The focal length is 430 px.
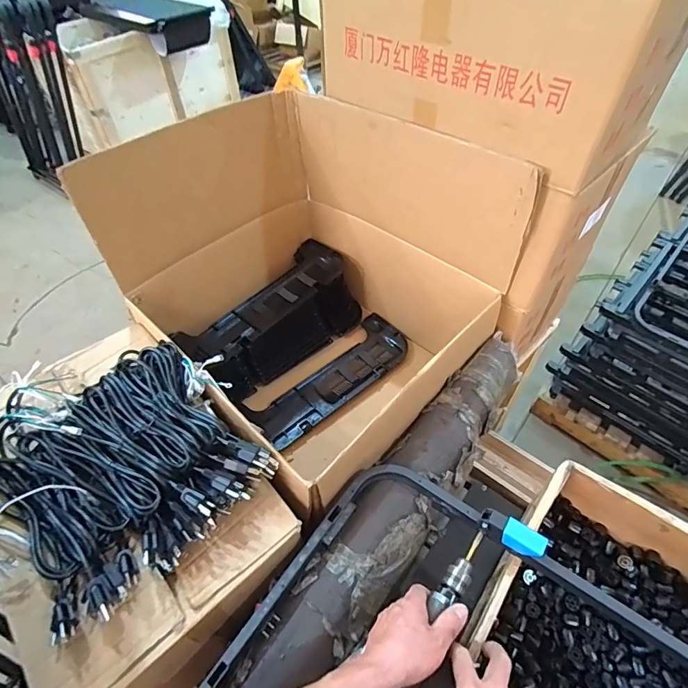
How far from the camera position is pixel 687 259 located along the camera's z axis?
5.067 ft

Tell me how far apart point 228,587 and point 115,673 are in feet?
0.486

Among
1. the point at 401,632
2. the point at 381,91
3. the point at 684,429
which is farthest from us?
the point at 684,429

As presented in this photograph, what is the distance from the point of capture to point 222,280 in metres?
1.037

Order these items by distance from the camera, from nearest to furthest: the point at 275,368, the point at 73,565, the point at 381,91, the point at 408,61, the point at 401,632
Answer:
the point at 401,632, the point at 73,565, the point at 408,61, the point at 381,91, the point at 275,368

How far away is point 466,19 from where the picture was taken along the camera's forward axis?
61.4 centimetres

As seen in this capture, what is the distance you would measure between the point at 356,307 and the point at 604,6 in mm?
762

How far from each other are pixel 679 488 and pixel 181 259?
172.9 cm

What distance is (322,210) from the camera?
109.5 cm

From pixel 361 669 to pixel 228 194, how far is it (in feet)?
2.871

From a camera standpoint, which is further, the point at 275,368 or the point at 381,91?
the point at 275,368

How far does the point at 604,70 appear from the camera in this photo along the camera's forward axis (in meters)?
0.548

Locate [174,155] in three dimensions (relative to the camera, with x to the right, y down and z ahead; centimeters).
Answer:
(-32.0, -35.6, 81.0)

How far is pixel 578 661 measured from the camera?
648mm

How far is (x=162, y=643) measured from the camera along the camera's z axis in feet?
1.703

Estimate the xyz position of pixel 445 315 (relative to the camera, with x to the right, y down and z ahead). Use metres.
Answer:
(0.236, -0.065, 0.996)

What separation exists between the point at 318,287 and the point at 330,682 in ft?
2.580

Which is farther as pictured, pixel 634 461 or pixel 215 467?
pixel 634 461

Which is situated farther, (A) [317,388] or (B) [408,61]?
(A) [317,388]

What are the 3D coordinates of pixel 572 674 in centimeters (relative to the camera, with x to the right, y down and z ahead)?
(34.2, 49.4, 64.2)

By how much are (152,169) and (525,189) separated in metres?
0.658

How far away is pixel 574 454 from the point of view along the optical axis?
166.8 centimetres

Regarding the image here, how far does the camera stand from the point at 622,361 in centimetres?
138.5
